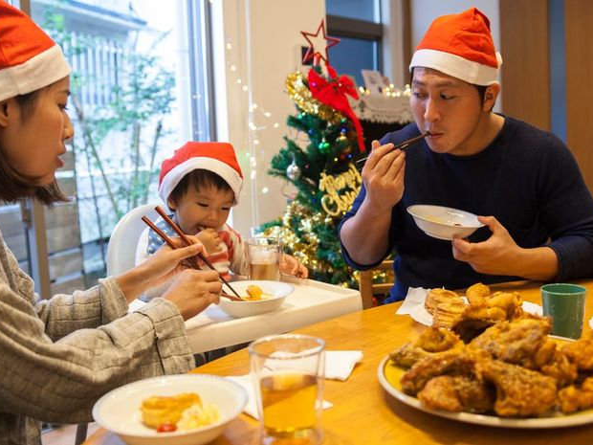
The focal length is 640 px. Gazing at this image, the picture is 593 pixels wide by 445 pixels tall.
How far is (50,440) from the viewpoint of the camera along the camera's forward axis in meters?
2.87

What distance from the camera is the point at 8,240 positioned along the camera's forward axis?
299cm

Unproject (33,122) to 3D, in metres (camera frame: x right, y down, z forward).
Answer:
(-0.48, -0.18, 1.17)

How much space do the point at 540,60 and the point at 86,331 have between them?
456cm

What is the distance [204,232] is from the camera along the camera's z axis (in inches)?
79.6

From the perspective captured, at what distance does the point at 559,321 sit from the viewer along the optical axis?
1.17m

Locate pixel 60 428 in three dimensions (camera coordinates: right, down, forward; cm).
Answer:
(-111, 97, 302)

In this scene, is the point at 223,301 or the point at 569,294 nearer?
the point at 569,294

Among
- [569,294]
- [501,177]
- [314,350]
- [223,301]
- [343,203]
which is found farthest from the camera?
[343,203]

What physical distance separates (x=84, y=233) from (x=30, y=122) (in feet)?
7.46

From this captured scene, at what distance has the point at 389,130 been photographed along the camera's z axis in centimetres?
369

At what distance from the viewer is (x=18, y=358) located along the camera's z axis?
952 millimetres

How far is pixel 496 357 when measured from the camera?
0.87m

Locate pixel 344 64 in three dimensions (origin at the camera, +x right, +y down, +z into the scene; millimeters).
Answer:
(389, -1269, 5123)

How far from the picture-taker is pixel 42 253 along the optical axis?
3.05m

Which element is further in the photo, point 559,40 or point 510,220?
point 559,40

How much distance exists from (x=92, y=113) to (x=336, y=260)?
1455 millimetres

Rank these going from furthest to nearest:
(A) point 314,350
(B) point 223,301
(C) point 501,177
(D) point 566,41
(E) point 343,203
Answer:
(D) point 566,41, (E) point 343,203, (C) point 501,177, (B) point 223,301, (A) point 314,350

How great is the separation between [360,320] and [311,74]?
6.12ft

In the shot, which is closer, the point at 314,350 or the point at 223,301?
the point at 314,350

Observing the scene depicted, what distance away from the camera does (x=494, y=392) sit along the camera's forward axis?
835mm

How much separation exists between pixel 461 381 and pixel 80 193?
2800mm

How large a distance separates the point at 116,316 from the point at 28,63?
0.58m
